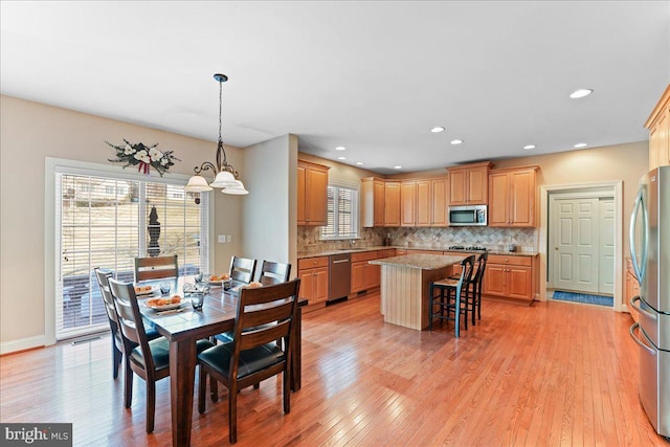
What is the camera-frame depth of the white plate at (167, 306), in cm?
214.3
